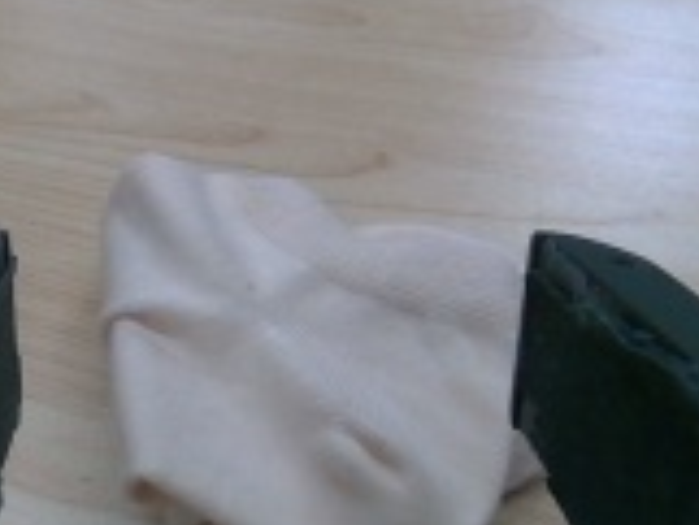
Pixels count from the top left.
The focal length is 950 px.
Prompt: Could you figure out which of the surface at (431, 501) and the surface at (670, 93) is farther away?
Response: the surface at (670, 93)

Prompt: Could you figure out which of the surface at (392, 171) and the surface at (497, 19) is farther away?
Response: the surface at (497, 19)

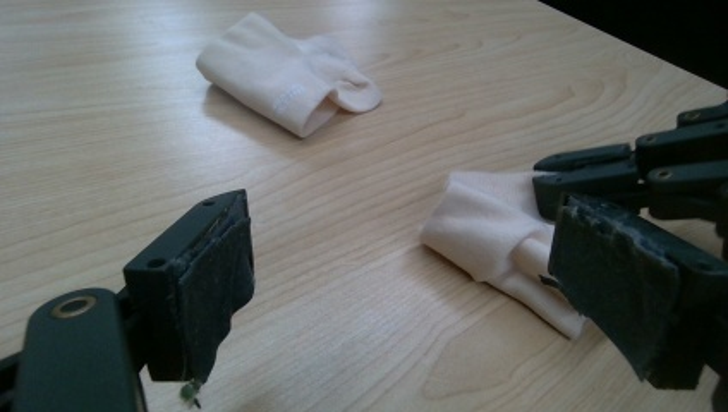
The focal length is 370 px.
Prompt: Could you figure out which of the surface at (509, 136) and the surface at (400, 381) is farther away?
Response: the surface at (509, 136)

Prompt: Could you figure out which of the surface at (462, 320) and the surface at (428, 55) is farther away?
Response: the surface at (428, 55)

